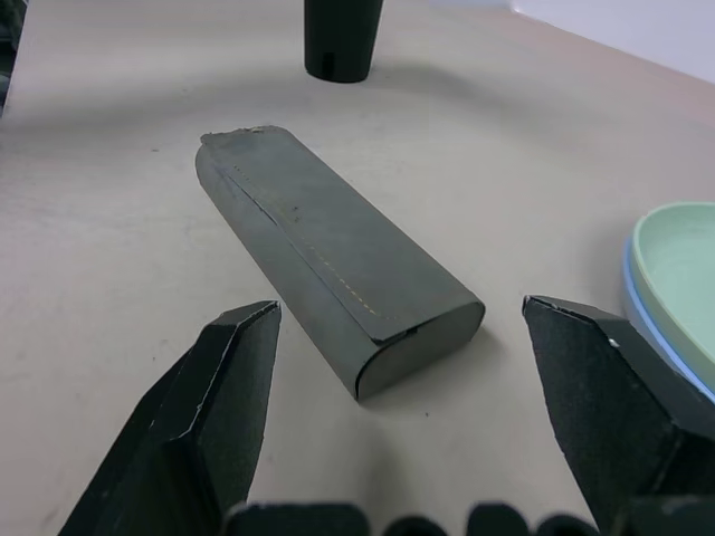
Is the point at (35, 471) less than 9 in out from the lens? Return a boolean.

True

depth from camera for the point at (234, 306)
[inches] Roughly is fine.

Its depth is about 7 in.

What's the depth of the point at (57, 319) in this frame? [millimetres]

Approximately 154 mm.

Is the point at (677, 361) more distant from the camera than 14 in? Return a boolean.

False

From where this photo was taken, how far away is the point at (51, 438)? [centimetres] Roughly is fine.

12 cm.

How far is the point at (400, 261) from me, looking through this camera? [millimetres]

161 mm.

